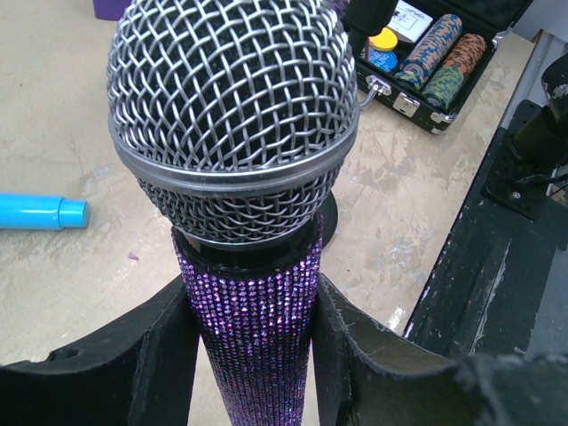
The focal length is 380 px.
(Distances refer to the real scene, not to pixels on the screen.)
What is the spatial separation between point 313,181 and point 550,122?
461 mm

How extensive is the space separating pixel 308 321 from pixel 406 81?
43.8 cm

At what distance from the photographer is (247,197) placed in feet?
0.220

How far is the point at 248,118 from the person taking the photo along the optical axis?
0.200 ft

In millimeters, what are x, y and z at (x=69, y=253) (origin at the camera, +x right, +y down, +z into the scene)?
(-200, 38, 350)

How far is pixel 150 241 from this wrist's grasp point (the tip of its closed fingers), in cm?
25.2

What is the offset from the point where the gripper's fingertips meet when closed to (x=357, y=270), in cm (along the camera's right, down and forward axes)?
(8.6, 3.4, 24.7)

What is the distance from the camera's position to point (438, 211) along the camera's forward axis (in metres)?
0.448

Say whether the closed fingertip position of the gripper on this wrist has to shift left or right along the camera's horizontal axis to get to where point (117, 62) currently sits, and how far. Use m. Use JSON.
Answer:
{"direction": "left", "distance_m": 0.017}

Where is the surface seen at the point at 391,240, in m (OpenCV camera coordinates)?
(0.118, 0.030, 0.419)

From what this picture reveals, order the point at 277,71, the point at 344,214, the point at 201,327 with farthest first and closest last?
the point at 344,214 > the point at 201,327 > the point at 277,71

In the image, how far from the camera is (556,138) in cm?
42.5

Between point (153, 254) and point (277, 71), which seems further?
point (153, 254)

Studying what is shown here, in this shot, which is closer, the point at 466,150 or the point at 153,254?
the point at 153,254

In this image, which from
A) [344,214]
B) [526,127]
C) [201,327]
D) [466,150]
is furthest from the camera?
[466,150]

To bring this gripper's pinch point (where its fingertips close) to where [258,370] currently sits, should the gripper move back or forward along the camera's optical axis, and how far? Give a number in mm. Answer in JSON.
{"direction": "back", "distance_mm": 27}

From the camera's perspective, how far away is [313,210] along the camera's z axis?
81 mm

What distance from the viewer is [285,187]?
67mm

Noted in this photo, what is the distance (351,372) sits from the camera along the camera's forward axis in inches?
2.86

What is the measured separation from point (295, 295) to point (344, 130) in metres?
0.047

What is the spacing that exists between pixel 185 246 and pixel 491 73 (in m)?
0.644

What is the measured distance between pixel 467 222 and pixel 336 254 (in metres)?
0.166

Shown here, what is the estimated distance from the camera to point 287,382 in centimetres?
13.3

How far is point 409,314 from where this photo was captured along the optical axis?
38.2cm

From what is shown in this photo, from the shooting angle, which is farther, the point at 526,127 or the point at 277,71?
the point at 526,127

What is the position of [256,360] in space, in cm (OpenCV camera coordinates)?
(-0.9, 4.5, 11.6)

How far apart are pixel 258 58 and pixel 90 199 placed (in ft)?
1.219
